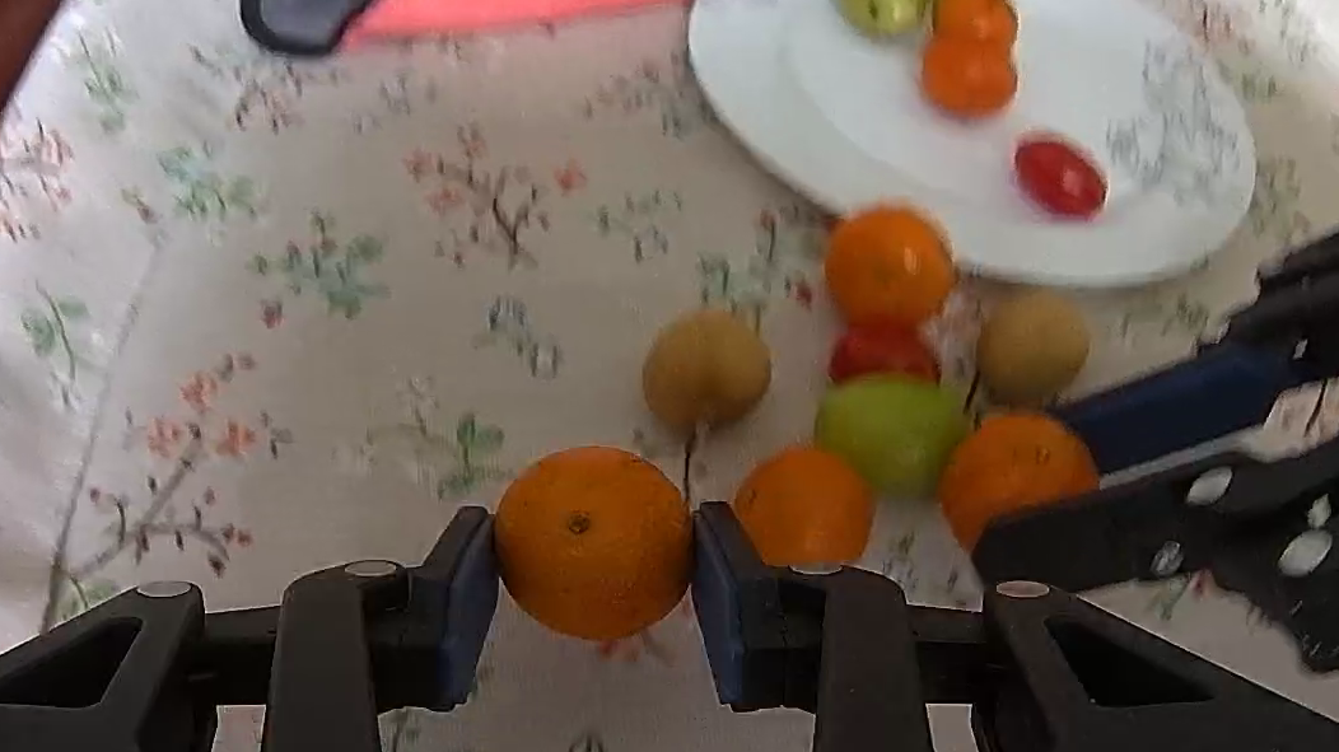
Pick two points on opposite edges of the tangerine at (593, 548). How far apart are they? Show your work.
True size ~ 3.0 cm
Edges: (593, 447), (593, 639)
Size in pixels = 639 - 447 = 192 px
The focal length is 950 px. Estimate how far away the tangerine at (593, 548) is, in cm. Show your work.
Depth = focal length * true size / size in pixels = 950 * 3.0 / 192 = 14.8 cm
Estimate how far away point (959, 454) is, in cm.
17.7
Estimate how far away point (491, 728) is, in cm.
17.3
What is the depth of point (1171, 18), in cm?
36.1
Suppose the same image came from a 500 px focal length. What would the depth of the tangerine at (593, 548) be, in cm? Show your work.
Depth = focal length * true size / size in pixels = 500 * 3.0 / 192 = 7.8 cm
